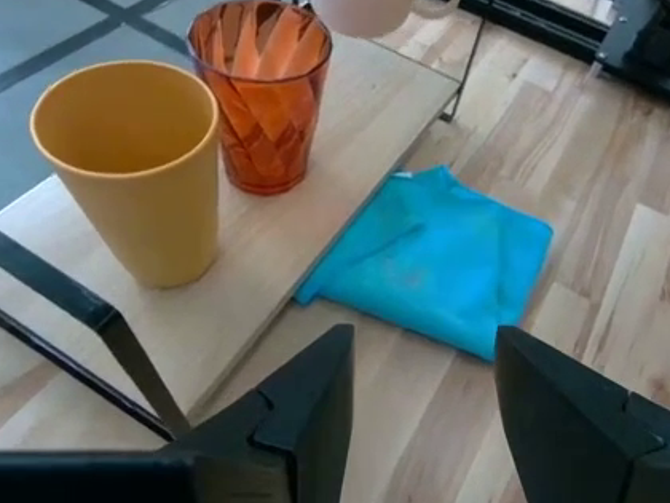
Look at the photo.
<question>Tell me whether the surface at (557, 237) is closer to the camera than the surface at (651, 441).</question>
<answer>No.</answer>
<question>Given the surface at (43, 118) and the surface at (338, 297), return the one farther from the camera.</question>
<answer>The surface at (338, 297).</answer>
<question>Depth reading at the surface at (348, 115)? Round it. Write numbers in words.</question>
<answer>Forty-six centimetres.</answer>
<question>the camera and the surface at (571, 350) more than 20 centimetres apart?</question>
<answer>Yes.</answer>
